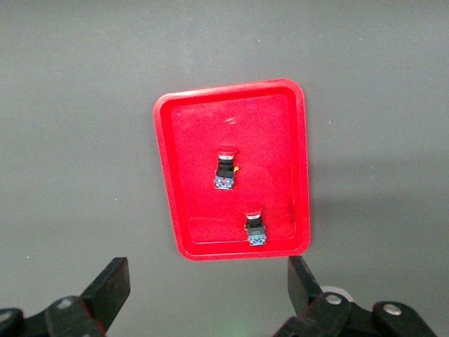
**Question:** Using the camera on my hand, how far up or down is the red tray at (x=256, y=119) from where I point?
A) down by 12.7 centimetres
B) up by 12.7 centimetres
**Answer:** B

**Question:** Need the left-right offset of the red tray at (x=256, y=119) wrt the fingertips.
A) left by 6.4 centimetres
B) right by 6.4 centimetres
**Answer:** B

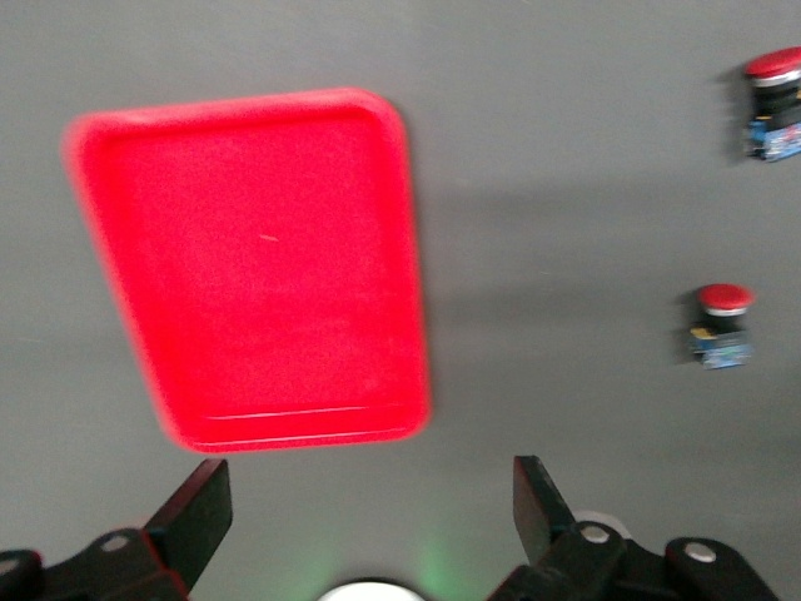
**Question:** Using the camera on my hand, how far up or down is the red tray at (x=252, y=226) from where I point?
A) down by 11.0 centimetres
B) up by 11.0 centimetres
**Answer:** B

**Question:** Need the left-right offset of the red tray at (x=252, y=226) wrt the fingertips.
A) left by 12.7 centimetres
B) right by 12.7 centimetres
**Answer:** A

